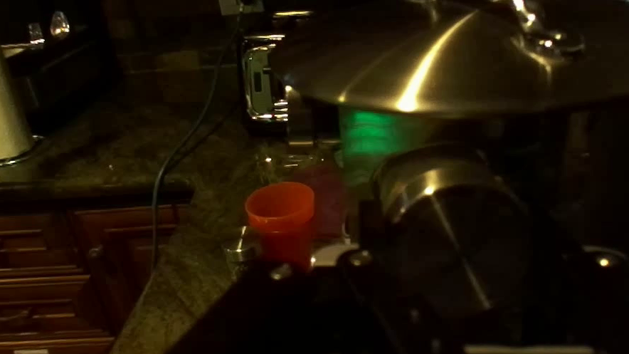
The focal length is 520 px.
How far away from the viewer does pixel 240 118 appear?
1.100 m

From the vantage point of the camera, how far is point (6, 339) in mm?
1139

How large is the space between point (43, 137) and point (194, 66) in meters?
0.465

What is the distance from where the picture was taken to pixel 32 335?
1.128 meters

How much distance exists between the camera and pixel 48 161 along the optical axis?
1.016m

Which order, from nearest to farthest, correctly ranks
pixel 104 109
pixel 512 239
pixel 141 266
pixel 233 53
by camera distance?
pixel 512 239
pixel 141 266
pixel 104 109
pixel 233 53

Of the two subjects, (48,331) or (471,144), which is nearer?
(471,144)

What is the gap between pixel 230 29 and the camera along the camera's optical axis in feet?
4.633

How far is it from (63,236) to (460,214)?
0.990 meters

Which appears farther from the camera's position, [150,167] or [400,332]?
[150,167]

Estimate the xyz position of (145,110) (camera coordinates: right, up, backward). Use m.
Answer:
(-0.375, 0.148, -1.201)

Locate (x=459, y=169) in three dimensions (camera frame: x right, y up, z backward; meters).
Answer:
(0.043, 0.002, -0.152)

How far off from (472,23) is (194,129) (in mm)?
864

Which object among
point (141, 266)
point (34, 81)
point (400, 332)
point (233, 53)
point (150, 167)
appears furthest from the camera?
point (233, 53)

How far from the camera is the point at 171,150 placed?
99.6cm

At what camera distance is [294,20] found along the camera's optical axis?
105.9cm

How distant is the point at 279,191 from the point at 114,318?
662mm

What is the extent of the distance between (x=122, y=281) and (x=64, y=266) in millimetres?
108

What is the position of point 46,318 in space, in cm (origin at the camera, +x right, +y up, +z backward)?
(-53.9, -28.5, -110.2)

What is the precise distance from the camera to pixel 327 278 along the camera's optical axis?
4.90 inches

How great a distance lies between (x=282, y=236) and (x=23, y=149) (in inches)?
28.60

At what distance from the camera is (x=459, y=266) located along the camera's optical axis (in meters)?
0.148

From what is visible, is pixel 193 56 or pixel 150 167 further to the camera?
pixel 193 56
